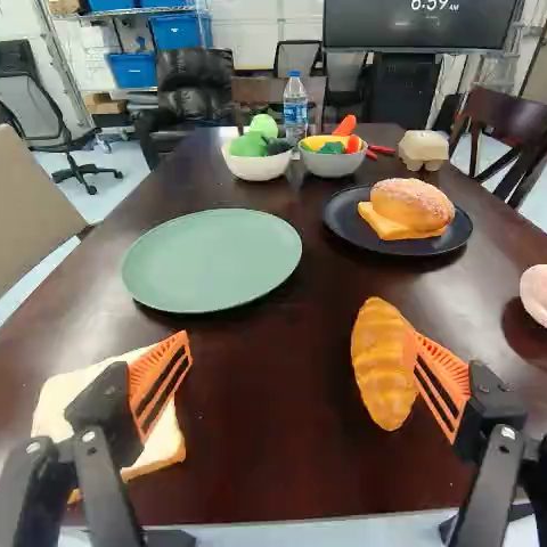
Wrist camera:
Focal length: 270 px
**Question:** Were the bun at 408,202 and the bottle at 294,94 swapped, would the camera then see the bottle at 294,94 to the left or right of the bun at 408,202?
(1) right (2) left
**Answer:** (1)

**Question:** Which way, left or right in the camera's view, would the bottle at 294,94 move if kicked on the side turned toward the bun at 408,202?
(1) left (2) right
**Answer:** (1)

**Question:** If the photo is trimmed a little at a time from the bottom, which of the bun at 408,202 or the bottle at 294,94 gets cut off first?
(1) the bun (2) the bottle
**Answer:** (1)

